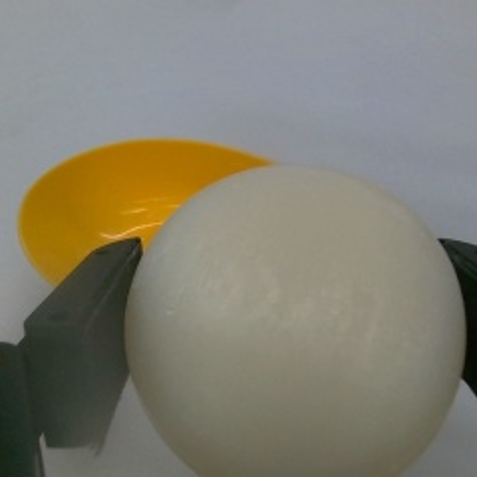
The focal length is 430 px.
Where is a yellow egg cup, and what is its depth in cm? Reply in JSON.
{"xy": [102, 201], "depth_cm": 18.1}
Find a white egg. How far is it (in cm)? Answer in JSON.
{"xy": [295, 332], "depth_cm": 7.0}
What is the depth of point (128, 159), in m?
0.18
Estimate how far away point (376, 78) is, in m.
0.25
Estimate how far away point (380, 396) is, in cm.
6.8
